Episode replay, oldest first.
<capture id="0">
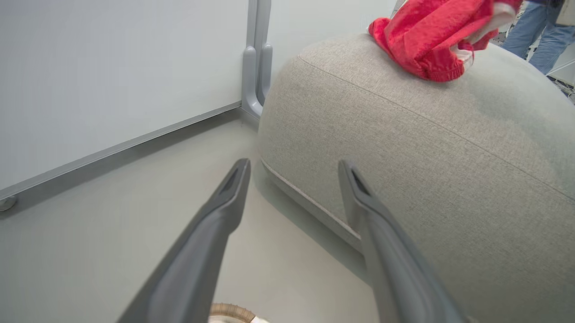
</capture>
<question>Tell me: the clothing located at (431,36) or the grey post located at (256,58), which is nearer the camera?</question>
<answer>The clothing is nearer.</answer>
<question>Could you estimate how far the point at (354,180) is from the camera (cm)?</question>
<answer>It's 9.1 cm away.</answer>
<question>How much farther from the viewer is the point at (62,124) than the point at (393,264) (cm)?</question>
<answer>About 29.5 cm further away.</answer>
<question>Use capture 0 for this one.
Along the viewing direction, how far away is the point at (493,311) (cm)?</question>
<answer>27.0 cm.</answer>
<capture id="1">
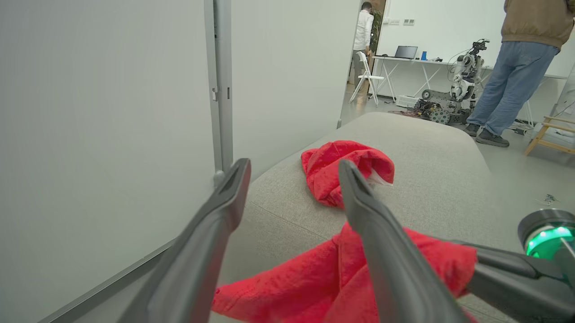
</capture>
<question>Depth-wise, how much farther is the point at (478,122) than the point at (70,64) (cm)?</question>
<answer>Something like 170.1 cm.</answer>
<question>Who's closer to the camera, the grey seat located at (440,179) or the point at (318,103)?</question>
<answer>The grey seat located at (440,179) sits closer.</answer>
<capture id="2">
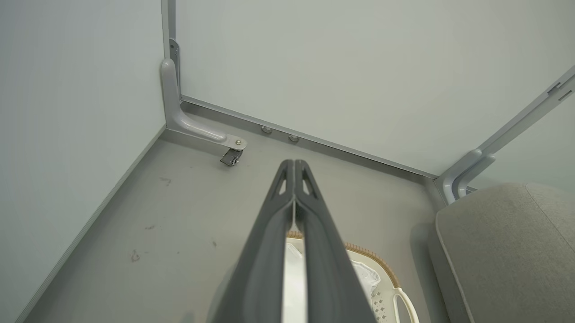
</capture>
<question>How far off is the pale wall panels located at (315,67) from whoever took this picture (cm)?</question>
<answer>It's roughly 55.7 cm from the lens.</answer>
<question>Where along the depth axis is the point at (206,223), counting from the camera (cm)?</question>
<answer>Approximately 50.6 cm.</answer>
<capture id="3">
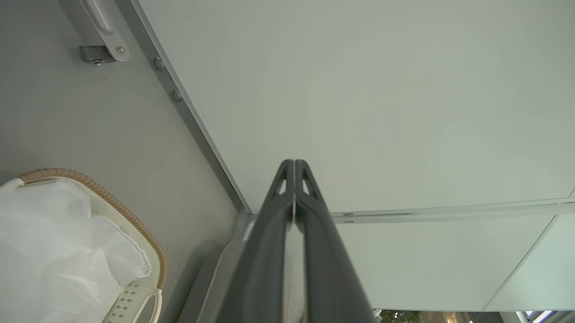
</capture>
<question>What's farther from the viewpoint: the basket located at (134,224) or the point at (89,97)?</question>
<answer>I think the point at (89,97).</answer>
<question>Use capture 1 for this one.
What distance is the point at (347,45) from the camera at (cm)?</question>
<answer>It's about 122.8 cm away.</answer>
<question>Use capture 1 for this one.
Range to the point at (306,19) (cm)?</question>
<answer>Somewhere near 85.7 cm.</answer>
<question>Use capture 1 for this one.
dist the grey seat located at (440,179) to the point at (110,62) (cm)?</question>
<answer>I get 73.3 cm.</answer>
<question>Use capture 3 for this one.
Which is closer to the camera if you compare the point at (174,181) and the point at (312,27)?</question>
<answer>That would be the point at (312,27).</answer>
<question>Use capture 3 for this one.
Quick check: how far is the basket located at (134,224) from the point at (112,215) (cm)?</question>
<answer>3.7 cm</answer>
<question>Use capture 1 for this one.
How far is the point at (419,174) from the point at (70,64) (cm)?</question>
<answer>Around 72.5 cm.</answer>
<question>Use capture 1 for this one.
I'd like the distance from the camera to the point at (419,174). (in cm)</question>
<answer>Looks like 50.9 cm.</answer>
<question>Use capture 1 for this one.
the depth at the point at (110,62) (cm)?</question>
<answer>Roughly 40.1 cm from the viewpoint.</answer>
